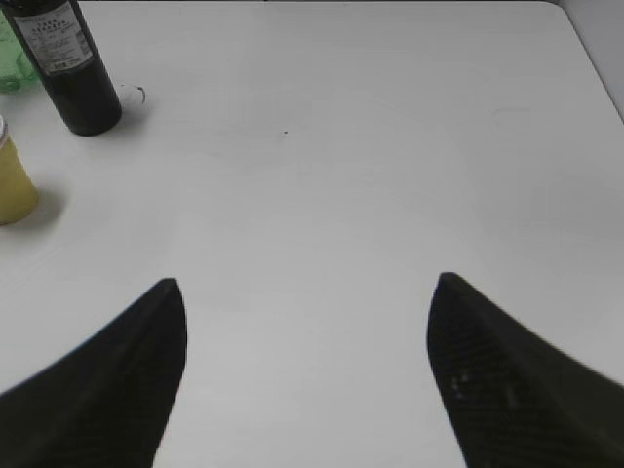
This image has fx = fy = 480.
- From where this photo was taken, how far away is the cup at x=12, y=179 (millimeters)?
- The camera is 402 mm from the cup at x=12, y=179.
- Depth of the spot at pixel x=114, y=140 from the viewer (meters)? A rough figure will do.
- Maybe 0.49 m.
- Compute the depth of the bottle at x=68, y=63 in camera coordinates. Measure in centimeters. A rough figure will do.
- 43 cm from the camera.
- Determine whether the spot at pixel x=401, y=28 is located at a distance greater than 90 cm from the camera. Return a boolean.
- false
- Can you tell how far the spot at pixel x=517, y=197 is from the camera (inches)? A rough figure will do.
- The depth is 17 in.
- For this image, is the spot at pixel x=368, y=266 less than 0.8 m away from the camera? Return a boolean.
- true
